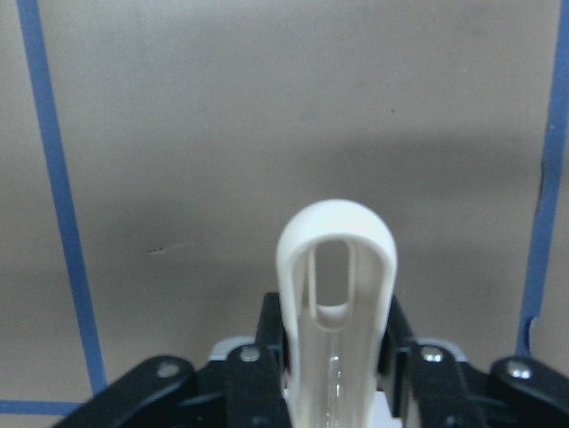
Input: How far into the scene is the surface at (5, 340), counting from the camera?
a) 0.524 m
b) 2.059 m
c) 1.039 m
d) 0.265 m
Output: d
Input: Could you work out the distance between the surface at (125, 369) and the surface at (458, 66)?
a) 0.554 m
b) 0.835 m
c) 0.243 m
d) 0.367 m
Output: c
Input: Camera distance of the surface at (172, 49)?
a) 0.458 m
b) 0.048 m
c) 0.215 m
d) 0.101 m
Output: c
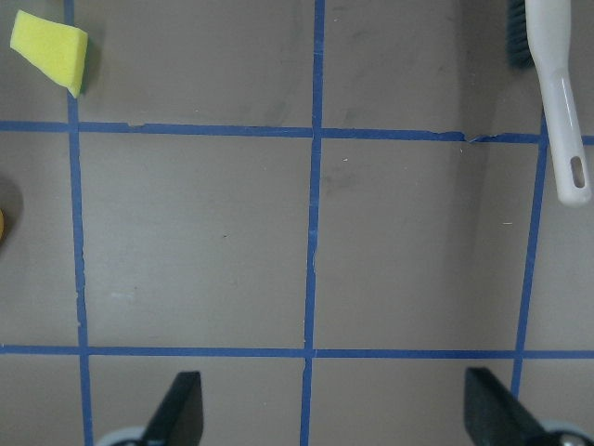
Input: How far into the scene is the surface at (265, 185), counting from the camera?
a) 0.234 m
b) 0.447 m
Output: b
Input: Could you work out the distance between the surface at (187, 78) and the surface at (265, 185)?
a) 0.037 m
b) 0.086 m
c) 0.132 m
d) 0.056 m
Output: c
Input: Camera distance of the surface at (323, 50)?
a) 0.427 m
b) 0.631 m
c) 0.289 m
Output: a
